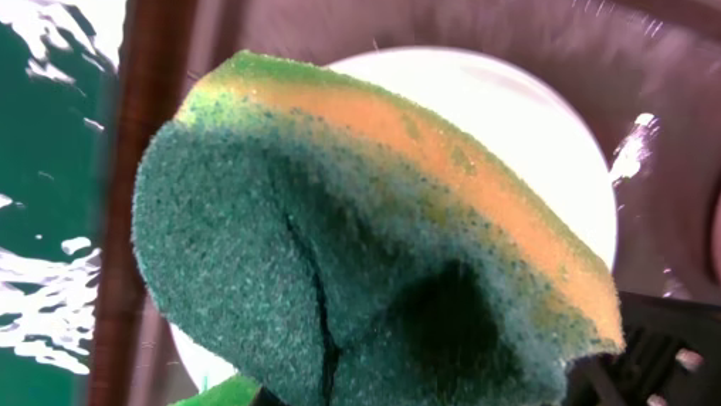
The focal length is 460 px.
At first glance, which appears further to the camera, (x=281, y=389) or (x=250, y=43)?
(x=250, y=43)

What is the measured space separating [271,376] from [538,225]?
0.045m

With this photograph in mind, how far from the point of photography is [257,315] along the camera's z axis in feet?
0.214

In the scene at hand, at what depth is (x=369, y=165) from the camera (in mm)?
61

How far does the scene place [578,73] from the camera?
0.202 m

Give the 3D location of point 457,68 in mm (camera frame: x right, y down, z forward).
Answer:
(37, -52, 184)

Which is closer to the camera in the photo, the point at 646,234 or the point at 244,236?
the point at 244,236

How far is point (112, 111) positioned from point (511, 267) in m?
0.161

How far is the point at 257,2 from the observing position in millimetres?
166

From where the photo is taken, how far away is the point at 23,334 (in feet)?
0.610

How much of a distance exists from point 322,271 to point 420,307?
14 mm

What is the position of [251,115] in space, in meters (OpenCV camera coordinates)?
(-0.015, -0.012, 0.061)

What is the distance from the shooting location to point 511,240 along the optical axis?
0.062 meters

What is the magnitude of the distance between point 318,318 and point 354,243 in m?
0.013

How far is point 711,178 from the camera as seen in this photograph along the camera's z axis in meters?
0.234

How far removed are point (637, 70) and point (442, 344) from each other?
0.641 feet

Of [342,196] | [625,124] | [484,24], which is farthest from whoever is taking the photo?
[625,124]

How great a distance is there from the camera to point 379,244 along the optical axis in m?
0.060

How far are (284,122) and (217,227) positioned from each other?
17 mm

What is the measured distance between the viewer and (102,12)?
15.7 cm

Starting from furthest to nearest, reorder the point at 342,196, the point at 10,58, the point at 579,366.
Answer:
the point at 579,366
the point at 10,58
the point at 342,196

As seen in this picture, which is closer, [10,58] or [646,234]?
[10,58]

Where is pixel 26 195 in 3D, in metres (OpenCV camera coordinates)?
(-0.131, -0.003, 0.169)
